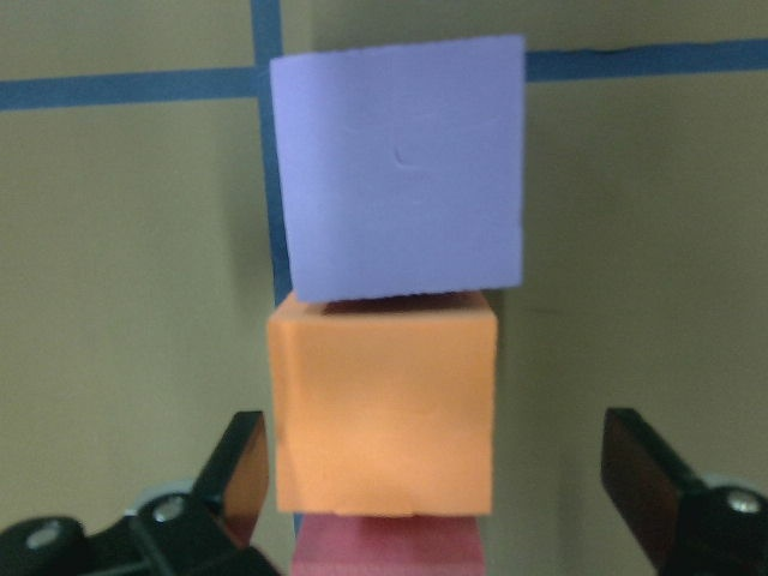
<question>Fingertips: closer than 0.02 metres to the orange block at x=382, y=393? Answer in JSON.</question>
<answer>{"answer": false}</answer>
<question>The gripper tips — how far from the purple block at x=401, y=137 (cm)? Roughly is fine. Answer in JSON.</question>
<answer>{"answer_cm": 8}</answer>
